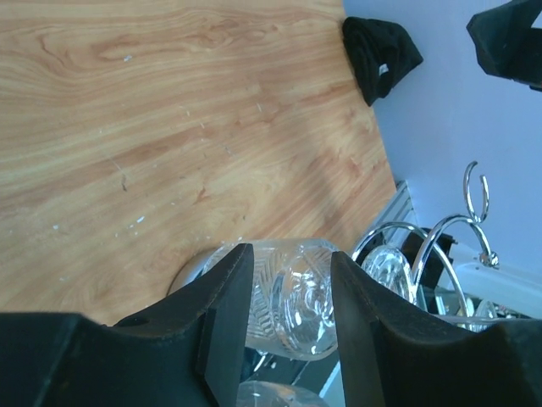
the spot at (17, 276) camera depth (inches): 10
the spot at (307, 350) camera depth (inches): 8
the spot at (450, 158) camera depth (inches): 31
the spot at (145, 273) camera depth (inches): 13
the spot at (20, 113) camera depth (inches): 11
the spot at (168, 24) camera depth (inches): 15
